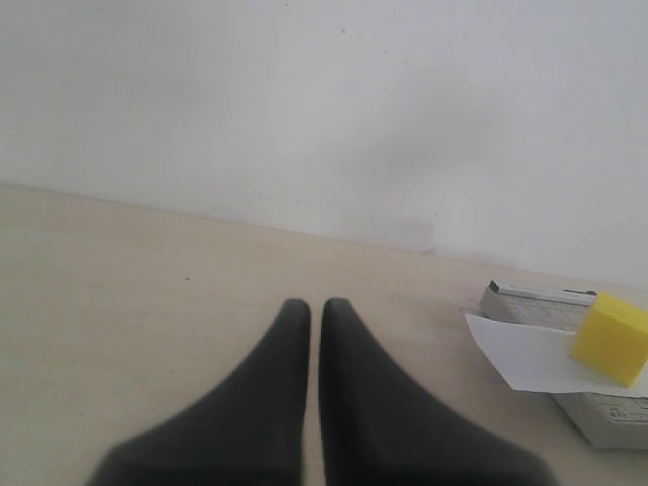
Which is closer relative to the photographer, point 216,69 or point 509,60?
point 216,69

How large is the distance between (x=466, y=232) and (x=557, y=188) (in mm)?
149

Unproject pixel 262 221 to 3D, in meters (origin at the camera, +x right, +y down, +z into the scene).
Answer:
(-0.078, 0.000, 0.700)

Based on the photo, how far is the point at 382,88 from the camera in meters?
0.637

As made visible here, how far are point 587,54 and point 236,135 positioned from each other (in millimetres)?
478

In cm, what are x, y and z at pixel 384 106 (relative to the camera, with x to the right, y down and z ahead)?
(9.0, -15.2, 64.9)

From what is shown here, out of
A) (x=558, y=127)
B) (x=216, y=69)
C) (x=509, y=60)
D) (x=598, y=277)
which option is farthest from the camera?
(x=598, y=277)

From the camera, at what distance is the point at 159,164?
2.104 ft

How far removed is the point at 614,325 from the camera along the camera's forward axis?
1.601ft

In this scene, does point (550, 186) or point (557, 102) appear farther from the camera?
point (550, 186)

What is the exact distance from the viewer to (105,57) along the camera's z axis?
57.5cm

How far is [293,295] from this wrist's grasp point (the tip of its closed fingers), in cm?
44.7

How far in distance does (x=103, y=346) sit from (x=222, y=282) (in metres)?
0.157

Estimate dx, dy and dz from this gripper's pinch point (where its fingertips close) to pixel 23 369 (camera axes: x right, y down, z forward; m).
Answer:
(-0.223, 0.084, 0.254)

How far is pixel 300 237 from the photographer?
2.329ft

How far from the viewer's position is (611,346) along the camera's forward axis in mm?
493

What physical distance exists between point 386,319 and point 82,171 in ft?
1.399

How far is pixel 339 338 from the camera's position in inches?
3.69

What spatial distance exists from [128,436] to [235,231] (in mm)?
358

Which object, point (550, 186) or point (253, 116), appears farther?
point (550, 186)

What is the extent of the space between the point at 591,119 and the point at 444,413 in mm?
753

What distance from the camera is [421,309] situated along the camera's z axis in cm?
60.7

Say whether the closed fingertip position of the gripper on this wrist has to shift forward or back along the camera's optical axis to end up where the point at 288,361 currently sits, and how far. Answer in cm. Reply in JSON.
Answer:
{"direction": "back", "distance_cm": 3.7}

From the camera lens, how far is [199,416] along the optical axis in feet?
0.215

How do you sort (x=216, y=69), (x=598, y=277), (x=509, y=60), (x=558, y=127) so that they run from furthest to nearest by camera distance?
(x=598, y=277) → (x=558, y=127) → (x=509, y=60) → (x=216, y=69)

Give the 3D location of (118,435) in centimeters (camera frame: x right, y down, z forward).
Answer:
(-13.9, 15.0, 34.5)

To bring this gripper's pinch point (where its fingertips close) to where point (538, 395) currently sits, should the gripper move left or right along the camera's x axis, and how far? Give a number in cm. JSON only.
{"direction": "right", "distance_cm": 22.7}
